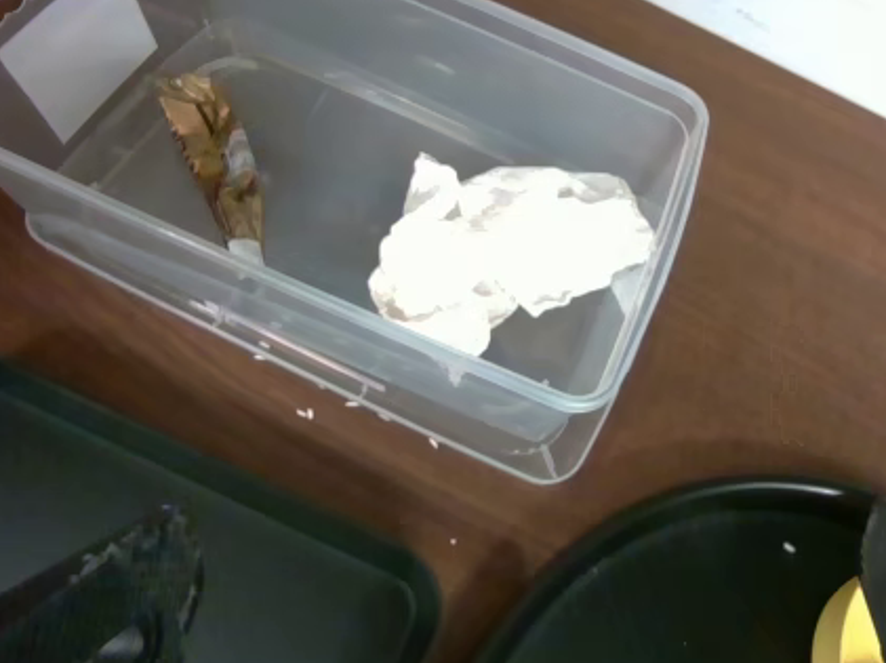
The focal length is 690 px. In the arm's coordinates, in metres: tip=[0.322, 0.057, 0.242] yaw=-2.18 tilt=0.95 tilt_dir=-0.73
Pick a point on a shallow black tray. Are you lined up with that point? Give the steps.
Shallow black tray: pixel (9, 472)
Spot straight below the gripper: (441, 619)
Gap right in the picture: about -0.200 m
Gap up in the picture: about 0.057 m
Picture right, in the arm's axes = (cos(yaw), sin(yaw)) = (cos(-2.18), sin(-2.18)) = (-0.572, -0.820)
Picture up, in the arm's axes = (-sin(yaw), cos(yaw)) = (0.820, -0.572)
Move = gap right * picture right + gap up * picture up = -0.200 * (-0.572, -0.820) + 0.057 * (0.820, -0.572) = (0.161, 0.131) m
Goal = tip + move = (0.322, 0.057) + (0.161, 0.131) = (0.483, 0.188) m
Length of the move = sqrt(0.161^2 + 0.131^2) = 0.208 m
Lined up (within 0.02 m)? 0.208 >= 0.02, so no
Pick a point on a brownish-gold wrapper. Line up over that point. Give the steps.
Brownish-gold wrapper: pixel (205, 127)
Spot straight below the gripper: (441, 619)
Gap right in the picture: about -0.152 m
Gap up in the picture: about 0.250 m
Picture right, in the arm's axes = (cos(yaw), sin(yaw)) = (cos(-2.18), sin(-2.18)) = (-0.572, -0.820)
Picture up, in the arm's axes = (-sin(yaw), cos(yaw)) = (0.820, -0.572)
Move = gap right * picture right + gap up * picture up = -0.152 * (-0.572, -0.820) + 0.250 * (0.820, -0.572) = (0.292, -0.018) m
Goal = tip + move = (0.322, 0.057) + (0.292, -0.018) = (0.614, 0.039) m
Length of the move = sqrt(0.292^2 + (-0.018)^2) = 0.293 m
Lined up before the move (within 0.02 m)? 0.293 >= 0.02, so no
